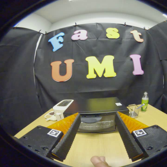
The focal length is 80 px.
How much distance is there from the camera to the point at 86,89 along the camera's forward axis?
34.20 inches

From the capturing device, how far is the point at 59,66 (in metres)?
0.937

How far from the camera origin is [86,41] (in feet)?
2.965

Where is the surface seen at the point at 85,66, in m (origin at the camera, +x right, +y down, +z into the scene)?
(0.024, -0.245, 0.909)

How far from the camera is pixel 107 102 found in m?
0.422

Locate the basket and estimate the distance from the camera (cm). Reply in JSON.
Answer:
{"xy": [133, 110], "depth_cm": 42.2}

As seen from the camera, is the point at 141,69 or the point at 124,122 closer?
the point at 124,122

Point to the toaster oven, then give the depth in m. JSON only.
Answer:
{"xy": [96, 113], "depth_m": 0.301}

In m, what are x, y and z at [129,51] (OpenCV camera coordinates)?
(0.613, -0.525, 0.821)

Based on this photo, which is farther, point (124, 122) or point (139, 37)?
point (139, 37)

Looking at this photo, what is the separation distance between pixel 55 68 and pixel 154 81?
1365 millimetres

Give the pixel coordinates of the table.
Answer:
[96,144]

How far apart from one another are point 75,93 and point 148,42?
1454mm

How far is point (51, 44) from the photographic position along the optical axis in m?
0.965

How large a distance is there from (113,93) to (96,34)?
982 millimetres

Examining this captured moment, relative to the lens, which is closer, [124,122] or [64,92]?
[124,122]

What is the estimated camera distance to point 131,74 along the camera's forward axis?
799 millimetres

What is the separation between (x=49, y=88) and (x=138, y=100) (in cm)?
114.5

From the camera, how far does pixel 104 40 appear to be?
86.7cm

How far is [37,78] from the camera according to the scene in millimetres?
932
